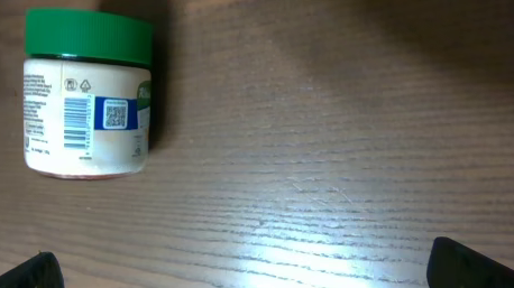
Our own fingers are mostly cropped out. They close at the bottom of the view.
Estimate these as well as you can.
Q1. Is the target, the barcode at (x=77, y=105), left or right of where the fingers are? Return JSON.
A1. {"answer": "left"}

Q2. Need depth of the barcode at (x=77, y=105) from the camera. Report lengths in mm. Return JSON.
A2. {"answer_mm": 177}

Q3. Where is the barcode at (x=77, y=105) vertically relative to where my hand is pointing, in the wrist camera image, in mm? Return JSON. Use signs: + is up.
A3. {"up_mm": 15}

